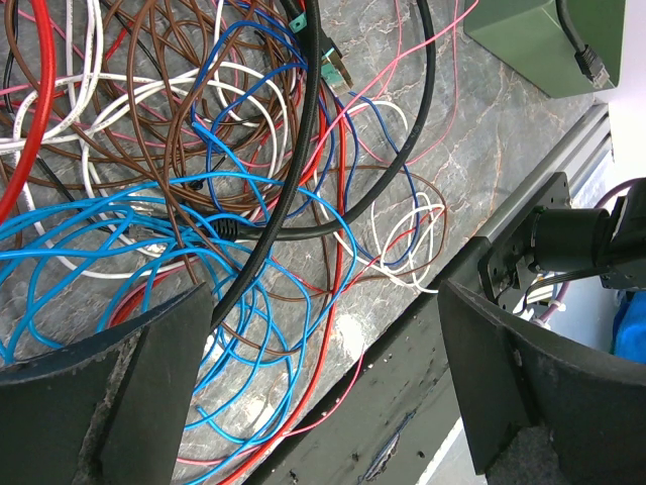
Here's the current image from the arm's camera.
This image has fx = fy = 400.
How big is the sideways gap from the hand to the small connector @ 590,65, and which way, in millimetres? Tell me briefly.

Looks like 224 millimeters to the right.

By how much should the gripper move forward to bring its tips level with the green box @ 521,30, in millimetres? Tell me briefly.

Something like 244 millimeters.

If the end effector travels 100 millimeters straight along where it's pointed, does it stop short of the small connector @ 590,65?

yes

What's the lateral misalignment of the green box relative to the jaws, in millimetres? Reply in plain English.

154 millimeters to the right to line up with the green box.

